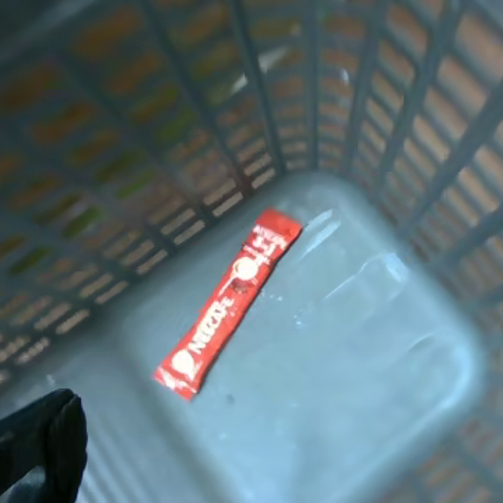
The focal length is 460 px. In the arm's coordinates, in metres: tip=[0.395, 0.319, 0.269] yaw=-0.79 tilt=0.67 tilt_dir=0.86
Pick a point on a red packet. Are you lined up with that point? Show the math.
Red packet: pixel (182, 369)
Spot straight below the gripper: (331, 368)
Offset right in the picture ≈ -0.113 m
Offset up in the picture ≈ -0.002 m
Picture right, in the arm's axes = (cos(yaw), sin(yaw)) = (cos(-0.79), sin(-0.79)) = (0.704, -0.710)
Picture up, in the arm's axes = (-sin(yaw), cos(yaw)) = (0.710, 0.704)
Move = offset right × picture right + offset up × picture up = -0.113 × (0.704, -0.710) + (-0.002) × (0.710, 0.704) = (-0.081, 0.079) m
New position = tip + move = (0.395, 0.319) + (-0.081, 0.079) = (0.314, 0.398) m
Length of the move = √((-0.081)² + 0.079²) = 0.113 m
Lined up (within 0.02 m)? 0.113 ≥ 0.02, so no
